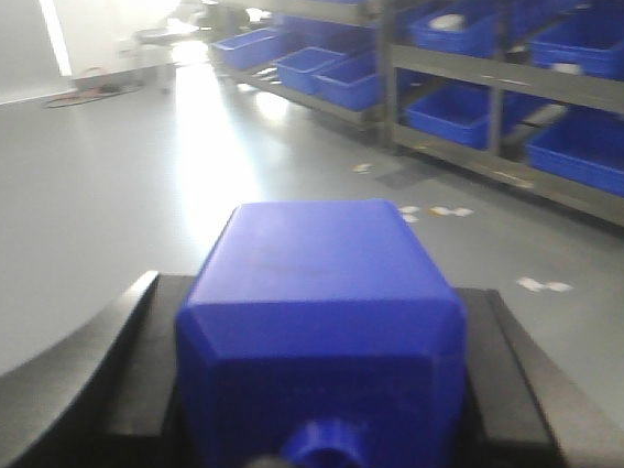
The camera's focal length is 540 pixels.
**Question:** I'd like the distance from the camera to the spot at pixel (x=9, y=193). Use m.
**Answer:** 2.730 m

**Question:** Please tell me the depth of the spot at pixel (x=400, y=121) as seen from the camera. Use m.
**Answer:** 2.699 m

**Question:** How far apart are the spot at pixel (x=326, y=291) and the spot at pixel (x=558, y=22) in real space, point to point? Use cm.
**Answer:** 231.4 cm

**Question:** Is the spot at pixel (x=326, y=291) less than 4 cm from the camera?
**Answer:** no

